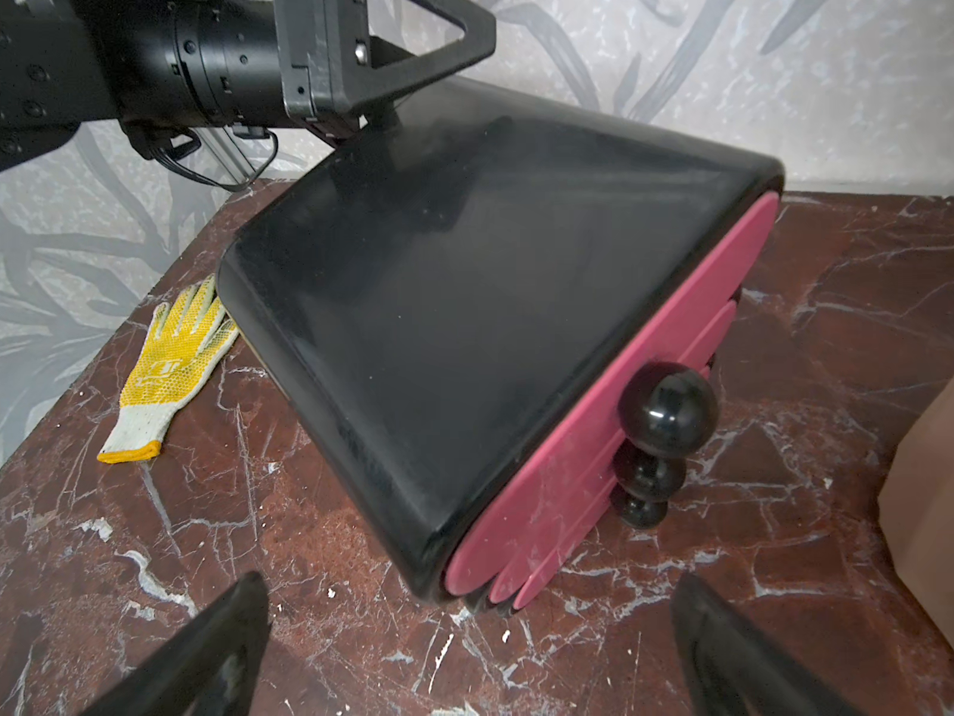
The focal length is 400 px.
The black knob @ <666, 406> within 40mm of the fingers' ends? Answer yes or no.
no

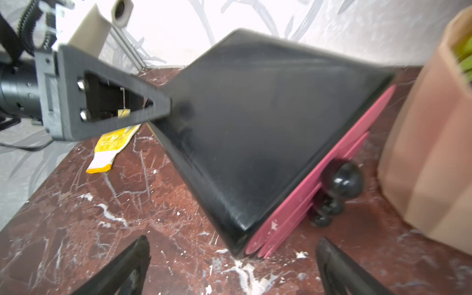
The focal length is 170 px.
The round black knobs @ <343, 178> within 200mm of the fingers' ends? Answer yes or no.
yes

